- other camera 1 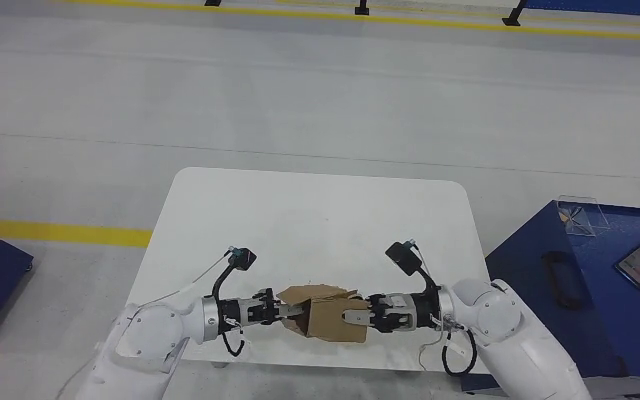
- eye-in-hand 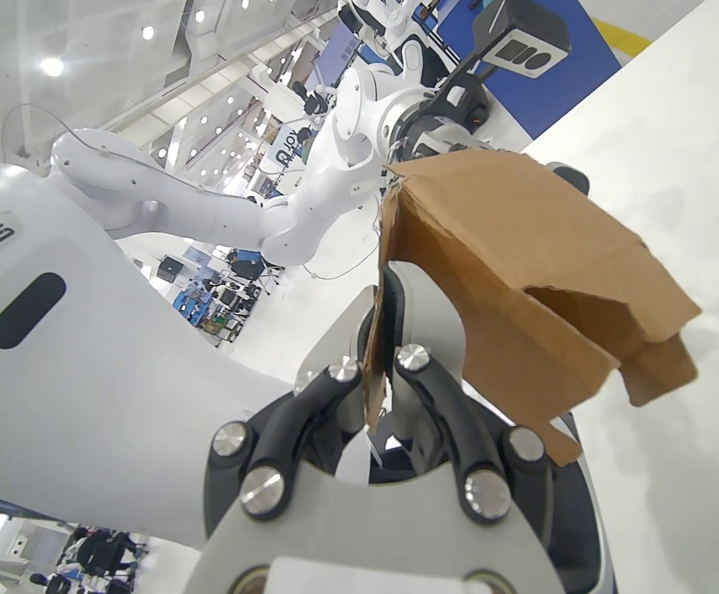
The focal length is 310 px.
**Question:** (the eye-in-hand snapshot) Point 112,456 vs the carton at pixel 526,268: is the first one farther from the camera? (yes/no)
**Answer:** Yes.

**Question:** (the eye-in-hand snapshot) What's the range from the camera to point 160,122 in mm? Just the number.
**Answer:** 4722

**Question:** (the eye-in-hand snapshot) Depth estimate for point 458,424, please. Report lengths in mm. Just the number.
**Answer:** 67

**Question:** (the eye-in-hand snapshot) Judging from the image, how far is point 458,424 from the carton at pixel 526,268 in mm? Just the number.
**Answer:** 71

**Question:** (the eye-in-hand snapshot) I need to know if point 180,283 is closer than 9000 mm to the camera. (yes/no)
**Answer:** Yes.

